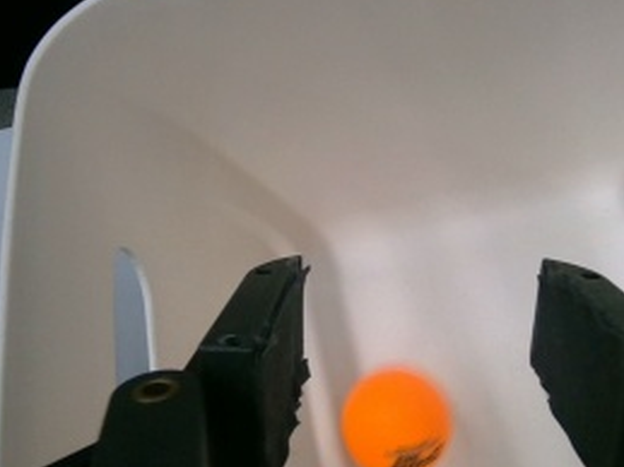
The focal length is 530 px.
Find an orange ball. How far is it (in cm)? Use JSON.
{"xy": [396, 420], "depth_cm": 20.9}
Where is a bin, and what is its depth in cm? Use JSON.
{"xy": [427, 126], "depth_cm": 20.5}
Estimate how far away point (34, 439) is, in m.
0.087
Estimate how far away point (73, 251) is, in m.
0.115
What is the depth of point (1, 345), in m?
0.085
